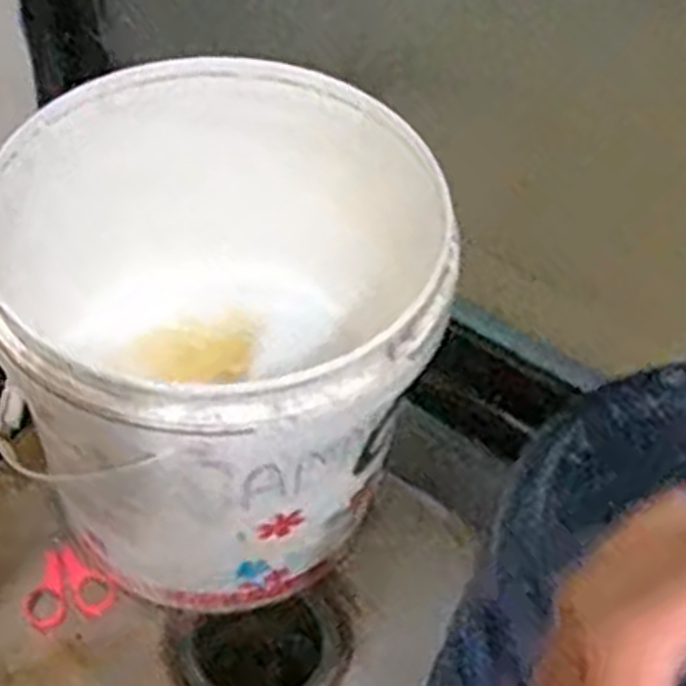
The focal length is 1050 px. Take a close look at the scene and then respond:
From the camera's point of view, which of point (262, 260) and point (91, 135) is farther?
point (262, 260)

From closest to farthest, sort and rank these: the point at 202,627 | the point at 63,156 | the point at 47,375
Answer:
1. the point at 47,375
2. the point at 63,156
3. the point at 202,627

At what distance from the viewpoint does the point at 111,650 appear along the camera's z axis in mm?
784

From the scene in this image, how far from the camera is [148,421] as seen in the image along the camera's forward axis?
57.3cm

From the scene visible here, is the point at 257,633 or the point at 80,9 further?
the point at 80,9

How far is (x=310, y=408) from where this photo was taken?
597 millimetres

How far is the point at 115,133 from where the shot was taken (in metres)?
0.740

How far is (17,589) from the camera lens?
79.8 centimetres

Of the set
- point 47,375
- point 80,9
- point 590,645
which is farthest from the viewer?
point 80,9

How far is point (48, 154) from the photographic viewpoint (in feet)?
2.339

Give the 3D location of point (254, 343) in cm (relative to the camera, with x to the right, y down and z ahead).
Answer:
(-7.4, 0.1, 86.6)

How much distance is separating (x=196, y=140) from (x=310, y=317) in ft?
0.594

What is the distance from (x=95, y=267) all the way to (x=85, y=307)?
1.43 inches

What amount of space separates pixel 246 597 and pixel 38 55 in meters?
0.542

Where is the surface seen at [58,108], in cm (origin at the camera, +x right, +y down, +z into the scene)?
(-19.6, -16.3, 70.5)

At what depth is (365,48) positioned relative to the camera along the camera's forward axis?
3.491ft

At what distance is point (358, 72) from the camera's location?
108.2 centimetres

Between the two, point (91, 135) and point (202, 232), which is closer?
point (91, 135)

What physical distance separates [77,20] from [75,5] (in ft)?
0.060

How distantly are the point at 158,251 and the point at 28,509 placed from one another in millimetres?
233

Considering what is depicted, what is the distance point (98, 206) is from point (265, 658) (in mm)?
372

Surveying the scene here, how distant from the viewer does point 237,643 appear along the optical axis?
811 millimetres

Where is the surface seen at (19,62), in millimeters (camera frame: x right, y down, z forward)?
(-305, -266, 955)
